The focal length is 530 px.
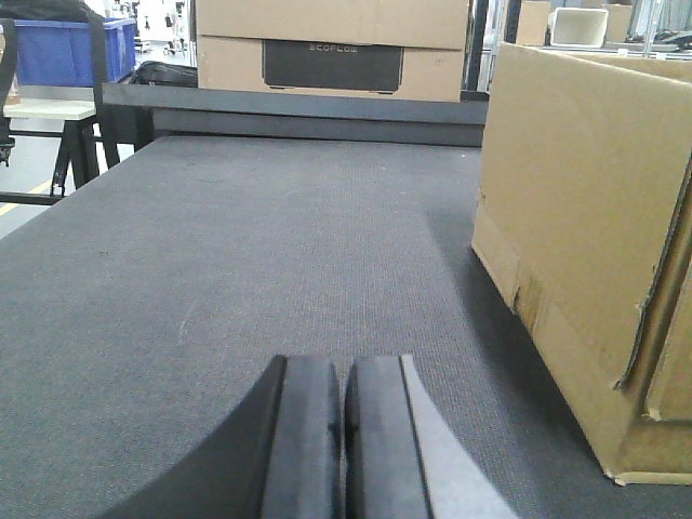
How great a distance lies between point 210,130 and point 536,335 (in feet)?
2.384

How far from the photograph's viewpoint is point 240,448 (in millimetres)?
76

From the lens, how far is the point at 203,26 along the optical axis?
89.5 centimetres

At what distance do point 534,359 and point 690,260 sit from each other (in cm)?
16.8

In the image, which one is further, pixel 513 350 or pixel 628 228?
pixel 513 350

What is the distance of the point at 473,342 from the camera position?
38.9cm

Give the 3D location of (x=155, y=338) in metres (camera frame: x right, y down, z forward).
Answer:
(-0.126, 0.073, 0.380)

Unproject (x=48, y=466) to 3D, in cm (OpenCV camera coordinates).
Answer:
(-14.5, 11.7, 27.4)

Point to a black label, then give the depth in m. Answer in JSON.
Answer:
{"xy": [334, 49], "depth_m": 0.911}

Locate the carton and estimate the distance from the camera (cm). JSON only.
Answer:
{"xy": [588, 227], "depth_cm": 29.5}

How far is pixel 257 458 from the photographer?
2.87 inches

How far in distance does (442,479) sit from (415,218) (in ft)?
1.844

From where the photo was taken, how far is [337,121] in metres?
0.946

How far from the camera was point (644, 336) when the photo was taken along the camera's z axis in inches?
9.59

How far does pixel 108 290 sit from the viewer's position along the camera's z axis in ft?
1.446

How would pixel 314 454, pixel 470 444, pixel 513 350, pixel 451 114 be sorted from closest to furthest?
pixel 314 454
pixel 470 444
pixel 513 350
pixel 451 114

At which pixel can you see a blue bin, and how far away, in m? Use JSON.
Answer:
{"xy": [80, 53], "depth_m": 1.320}

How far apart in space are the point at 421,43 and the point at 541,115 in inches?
23.56

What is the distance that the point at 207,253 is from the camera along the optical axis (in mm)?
514
